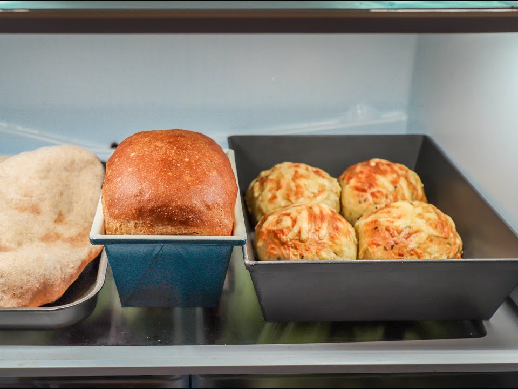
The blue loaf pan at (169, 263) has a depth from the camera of 0.592 m.
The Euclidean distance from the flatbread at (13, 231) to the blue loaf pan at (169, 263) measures 0.147 m.
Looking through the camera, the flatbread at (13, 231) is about 0.636 m away.
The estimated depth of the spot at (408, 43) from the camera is 0.784 m.
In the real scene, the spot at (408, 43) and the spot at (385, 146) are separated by 0.114 m, point to point.
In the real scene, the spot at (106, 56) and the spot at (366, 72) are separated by 0.281 m, point to point.
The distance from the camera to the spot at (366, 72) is 0.790 m.
